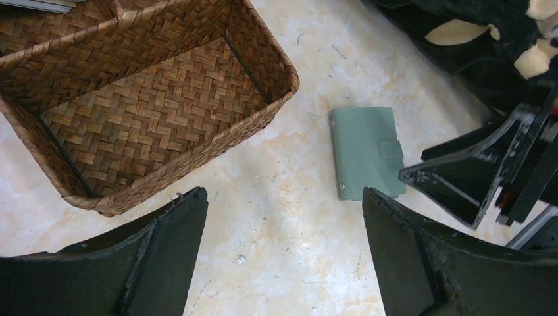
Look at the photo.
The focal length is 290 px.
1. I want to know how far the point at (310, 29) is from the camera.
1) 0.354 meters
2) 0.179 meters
1) 0.354 meters
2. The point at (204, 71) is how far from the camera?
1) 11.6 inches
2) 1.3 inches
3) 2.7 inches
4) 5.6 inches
1) 11.6 inches
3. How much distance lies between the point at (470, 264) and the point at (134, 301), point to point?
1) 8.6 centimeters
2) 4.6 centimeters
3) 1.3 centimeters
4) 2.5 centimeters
1) 8.6 centimeters
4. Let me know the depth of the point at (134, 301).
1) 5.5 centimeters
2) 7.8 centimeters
2) 7.8 centimeters
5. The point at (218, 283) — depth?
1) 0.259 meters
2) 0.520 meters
1) 0.259 meters
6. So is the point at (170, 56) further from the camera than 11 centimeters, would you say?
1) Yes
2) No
1) Yes
